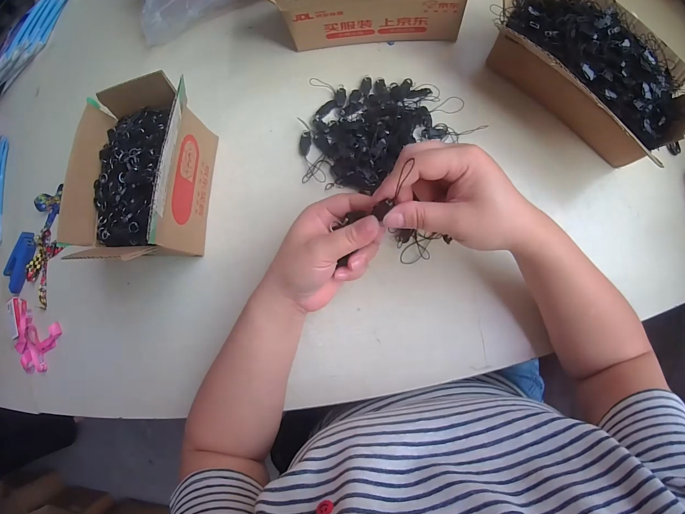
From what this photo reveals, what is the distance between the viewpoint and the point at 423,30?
0.335 m

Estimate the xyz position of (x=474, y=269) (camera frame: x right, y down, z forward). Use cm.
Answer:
(13.5, 1.2, 33.3)

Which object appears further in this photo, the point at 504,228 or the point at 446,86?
the point at 446,86

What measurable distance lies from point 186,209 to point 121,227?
2.85 inches

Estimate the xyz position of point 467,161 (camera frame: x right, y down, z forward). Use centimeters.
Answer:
(8.1, -6.5, 21.1)

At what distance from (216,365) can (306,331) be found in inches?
4.01

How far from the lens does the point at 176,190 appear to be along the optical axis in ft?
0.995

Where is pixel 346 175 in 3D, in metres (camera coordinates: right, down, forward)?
(0.002, -0.085, 0.350)

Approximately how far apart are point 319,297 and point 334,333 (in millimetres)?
64

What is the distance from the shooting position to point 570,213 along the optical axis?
1.042ft

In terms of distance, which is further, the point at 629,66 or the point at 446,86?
the point at 446,86

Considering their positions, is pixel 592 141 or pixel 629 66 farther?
pixel 592 141

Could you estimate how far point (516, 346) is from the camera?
0.316m

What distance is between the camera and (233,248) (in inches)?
14.60

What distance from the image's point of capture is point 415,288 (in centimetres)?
33.8

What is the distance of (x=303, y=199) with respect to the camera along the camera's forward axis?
36.2 cm

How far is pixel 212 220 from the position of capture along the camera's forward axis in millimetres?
379

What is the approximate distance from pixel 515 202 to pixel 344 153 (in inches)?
7.53

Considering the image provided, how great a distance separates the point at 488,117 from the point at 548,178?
97 millimetres

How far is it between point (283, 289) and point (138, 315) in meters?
0.249

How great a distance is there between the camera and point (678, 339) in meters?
0.402
